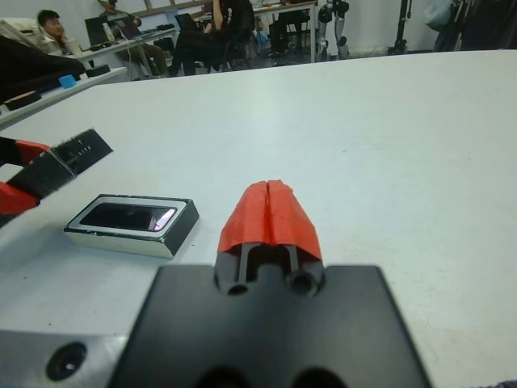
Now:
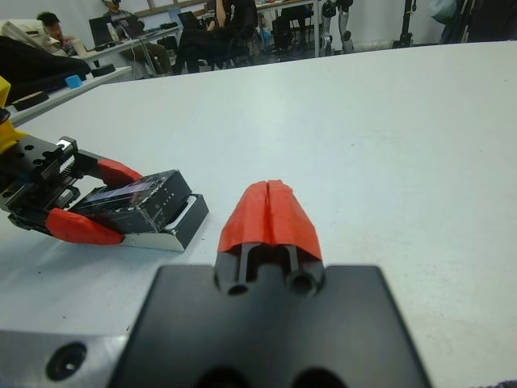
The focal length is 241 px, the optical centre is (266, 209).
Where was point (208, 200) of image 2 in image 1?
[199, 206]
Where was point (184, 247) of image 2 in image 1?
[173, 254]
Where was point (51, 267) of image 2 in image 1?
[38, 271]
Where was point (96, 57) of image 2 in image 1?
[91, 57]
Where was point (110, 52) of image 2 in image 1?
[105, 52]
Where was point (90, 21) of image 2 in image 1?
[86, 21]
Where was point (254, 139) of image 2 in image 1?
[248, 143]
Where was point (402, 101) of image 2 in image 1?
[394, 108]
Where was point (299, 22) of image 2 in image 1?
[295, 26]
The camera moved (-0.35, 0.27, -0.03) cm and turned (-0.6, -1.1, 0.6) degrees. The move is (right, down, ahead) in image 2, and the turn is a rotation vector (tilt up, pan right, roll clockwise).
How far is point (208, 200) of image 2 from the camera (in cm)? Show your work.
Match in image 1: (199, 206)
Lens distortion: small
With the camera's turn undone = (199, 206) rotated by (0.6, 1.1, -0.6) degrees = (204, 204)
Parallax in x = 204 - 208 = -4 px, too small to triangulate
Depth ≈ 23.5 cm
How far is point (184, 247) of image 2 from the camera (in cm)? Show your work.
Match in image 1: (173, 254)
Lens distortion: small
With the camera's turn undone = (173, 254) rotated by (0.6, 1.1, -0.6) degrees = (179, 252)
Parallax in x = 179 - 184 = -5 px, too small to triangulate
Depth ≈ 18.9 cm
